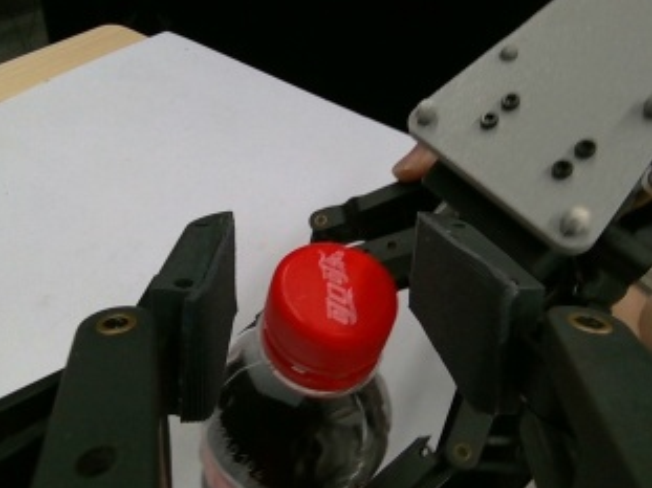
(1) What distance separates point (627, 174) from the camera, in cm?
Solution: 11.5
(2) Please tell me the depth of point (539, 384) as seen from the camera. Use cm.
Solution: 7.6
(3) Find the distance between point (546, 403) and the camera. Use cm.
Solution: 7.4
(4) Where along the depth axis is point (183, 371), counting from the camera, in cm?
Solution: 7.9
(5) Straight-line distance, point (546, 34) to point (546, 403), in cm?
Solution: 10.1
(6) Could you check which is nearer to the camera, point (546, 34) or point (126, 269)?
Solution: point (546, 34)
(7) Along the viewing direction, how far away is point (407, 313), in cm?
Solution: 36.7
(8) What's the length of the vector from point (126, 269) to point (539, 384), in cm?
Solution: 31.8
